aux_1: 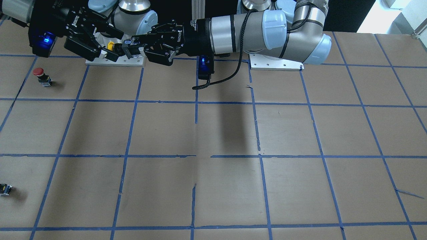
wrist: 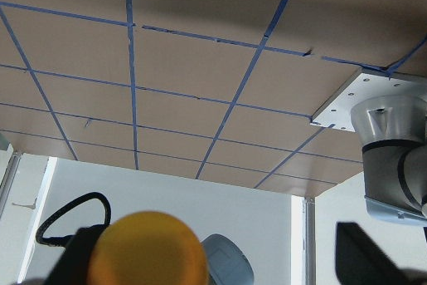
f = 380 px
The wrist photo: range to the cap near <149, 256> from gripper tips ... 4.3 cm
